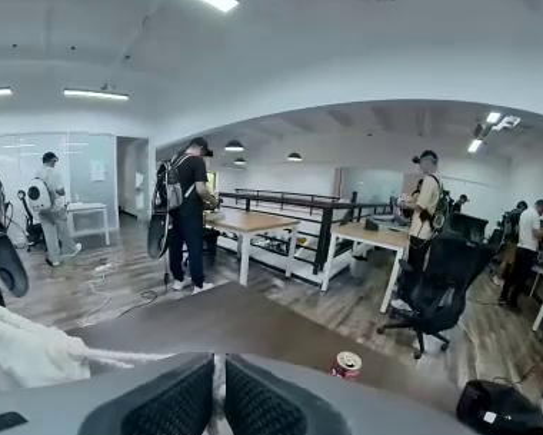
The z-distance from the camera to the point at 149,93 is 4.39 meters.
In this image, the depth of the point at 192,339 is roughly 0.46 meters.
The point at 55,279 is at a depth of 1.70 meters.
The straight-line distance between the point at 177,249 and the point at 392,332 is 2.22 meters.
